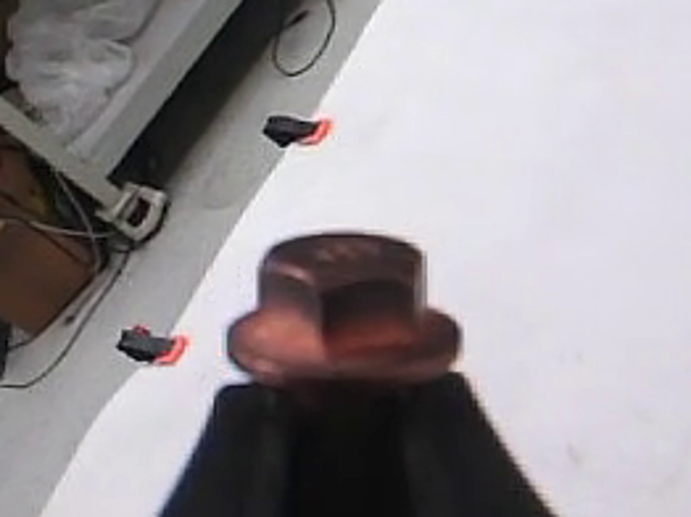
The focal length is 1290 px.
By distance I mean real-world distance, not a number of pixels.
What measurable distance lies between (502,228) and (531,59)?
113 mm

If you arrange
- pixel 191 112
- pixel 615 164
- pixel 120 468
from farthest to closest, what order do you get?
pixel 191 112, pixel 120 468, pixel 615 164

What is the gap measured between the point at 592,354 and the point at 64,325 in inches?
73.40

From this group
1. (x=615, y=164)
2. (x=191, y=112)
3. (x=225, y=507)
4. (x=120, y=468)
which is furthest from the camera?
(x=191, y=112)

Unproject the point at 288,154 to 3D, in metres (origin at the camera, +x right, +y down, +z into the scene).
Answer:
(-0.035, -0.064, 0.795)

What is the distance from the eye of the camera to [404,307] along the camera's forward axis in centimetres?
10.6

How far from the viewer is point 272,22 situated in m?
2.469

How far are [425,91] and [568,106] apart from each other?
11.5 centimetres

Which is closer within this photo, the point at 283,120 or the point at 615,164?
the point at 615,164

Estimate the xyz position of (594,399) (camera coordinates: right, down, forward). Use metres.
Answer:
(0.098, 0.055, 0.524)

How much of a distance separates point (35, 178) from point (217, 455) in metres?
2.339

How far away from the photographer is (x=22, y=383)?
7.492 feet

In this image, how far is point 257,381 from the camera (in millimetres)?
109

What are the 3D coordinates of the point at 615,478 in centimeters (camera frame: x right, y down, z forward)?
(10.0, 8.0, 49.7)

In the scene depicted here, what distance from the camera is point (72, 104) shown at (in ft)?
7.750

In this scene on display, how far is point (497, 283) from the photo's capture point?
601mm

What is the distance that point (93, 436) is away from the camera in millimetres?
756

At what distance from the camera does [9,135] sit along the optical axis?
2.362 metres

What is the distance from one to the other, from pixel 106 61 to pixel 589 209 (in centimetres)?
191.4

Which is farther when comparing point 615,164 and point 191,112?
point 191,112

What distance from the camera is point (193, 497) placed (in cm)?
9.7

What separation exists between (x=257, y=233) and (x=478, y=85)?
0.161 meters

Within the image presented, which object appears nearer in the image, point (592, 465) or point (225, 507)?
point (225, 507)
